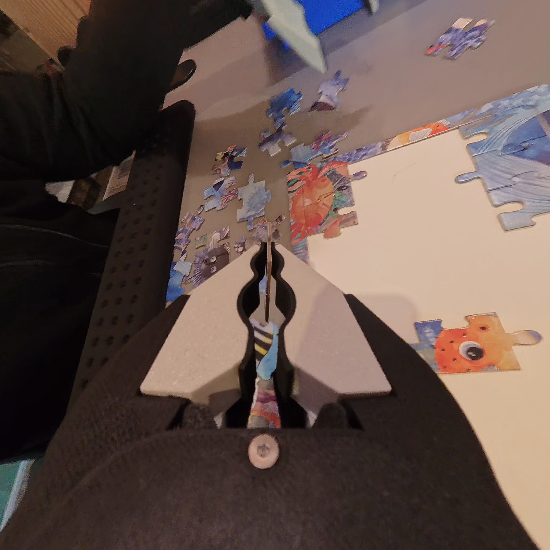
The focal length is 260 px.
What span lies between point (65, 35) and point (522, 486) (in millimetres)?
932

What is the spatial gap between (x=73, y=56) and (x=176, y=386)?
43.2 centimetres

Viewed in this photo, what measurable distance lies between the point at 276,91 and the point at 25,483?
203.9cm

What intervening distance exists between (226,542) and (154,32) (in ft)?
1.311

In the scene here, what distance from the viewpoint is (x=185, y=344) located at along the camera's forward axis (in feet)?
0.246

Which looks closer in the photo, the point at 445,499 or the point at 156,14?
the point at 445,499

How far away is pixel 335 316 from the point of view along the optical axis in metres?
0.087

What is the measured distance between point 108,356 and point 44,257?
140 mm

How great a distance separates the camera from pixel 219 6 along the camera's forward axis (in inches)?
17.57

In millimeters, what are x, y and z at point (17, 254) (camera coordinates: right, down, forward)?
(-279, -23, 274)

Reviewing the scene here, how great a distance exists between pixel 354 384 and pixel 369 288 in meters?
0.151

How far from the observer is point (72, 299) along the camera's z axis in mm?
305

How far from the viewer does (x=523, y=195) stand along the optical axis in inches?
7.38

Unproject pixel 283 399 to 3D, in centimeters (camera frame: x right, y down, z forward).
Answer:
(0.6, 9.4, 19.9)

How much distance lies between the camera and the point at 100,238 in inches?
14.48

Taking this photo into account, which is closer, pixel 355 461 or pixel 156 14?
pixel 355 461

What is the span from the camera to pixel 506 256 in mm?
180

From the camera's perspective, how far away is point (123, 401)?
0.061 m

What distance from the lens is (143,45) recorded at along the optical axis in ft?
0.918

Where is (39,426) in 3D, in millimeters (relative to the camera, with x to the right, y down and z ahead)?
(-265, 170, 289)
